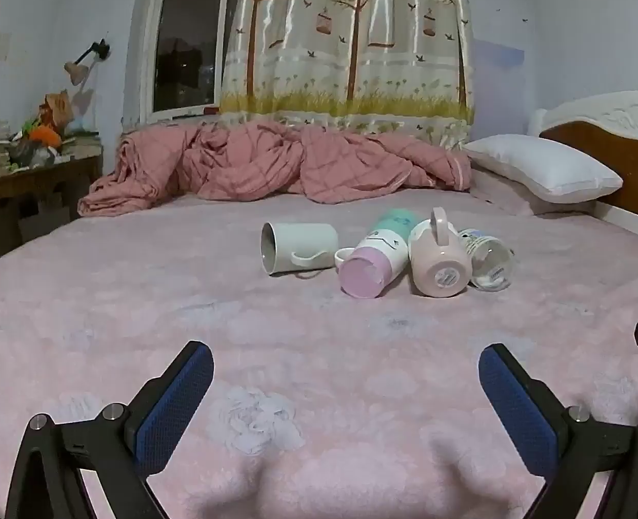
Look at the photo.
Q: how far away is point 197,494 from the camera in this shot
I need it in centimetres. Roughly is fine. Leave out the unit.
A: 15
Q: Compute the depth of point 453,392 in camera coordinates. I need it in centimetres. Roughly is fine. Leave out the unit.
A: 23
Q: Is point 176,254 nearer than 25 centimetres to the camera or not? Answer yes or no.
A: no
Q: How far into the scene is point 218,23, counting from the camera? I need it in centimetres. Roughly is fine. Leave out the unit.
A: 134
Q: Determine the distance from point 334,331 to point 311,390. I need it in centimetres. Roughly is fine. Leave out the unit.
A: 10
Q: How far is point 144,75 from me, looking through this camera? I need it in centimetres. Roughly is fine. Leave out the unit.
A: 142
